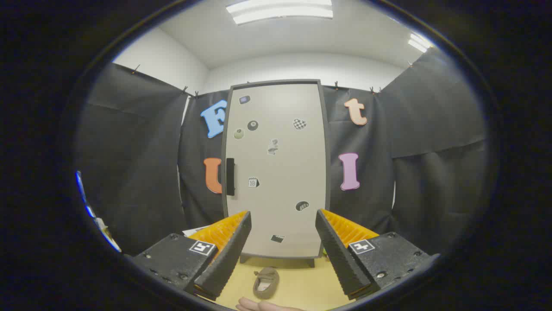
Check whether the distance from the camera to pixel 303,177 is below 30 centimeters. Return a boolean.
false

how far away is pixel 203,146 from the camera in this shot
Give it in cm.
120.8 centimeters

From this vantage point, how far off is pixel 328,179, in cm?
45.5 centimeters

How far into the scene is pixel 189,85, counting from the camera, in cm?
174.6 centimeters

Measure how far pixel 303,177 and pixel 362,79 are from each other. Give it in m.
2.232 meters

